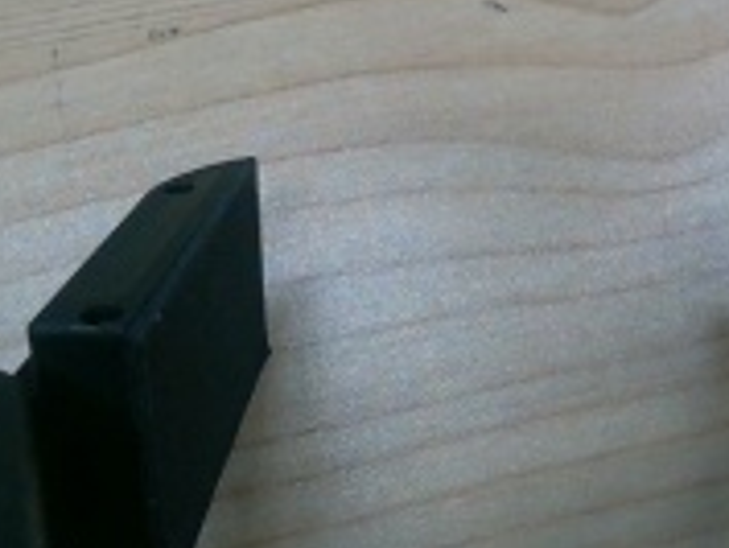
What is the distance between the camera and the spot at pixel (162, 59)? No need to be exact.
0.13 metres

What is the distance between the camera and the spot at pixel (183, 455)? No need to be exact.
0.07 metres

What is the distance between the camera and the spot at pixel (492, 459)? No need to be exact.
0.10 metres

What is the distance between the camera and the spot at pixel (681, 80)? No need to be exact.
0.12 metres

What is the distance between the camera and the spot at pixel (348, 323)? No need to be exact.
0.11 metres

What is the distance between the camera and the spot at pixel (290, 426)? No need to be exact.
0.10 metres

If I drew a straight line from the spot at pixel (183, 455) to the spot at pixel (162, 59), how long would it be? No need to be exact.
0.07 metres

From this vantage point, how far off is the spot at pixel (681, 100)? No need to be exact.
0.12 metres

